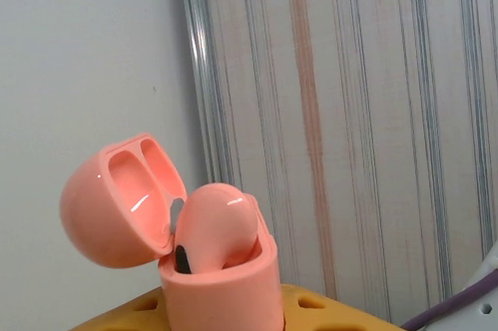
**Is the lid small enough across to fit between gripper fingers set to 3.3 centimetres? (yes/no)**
Yes.

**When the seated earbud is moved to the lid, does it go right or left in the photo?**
Left.

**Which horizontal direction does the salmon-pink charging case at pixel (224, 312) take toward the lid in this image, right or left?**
Left.

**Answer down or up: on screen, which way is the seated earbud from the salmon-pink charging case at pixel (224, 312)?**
Up.

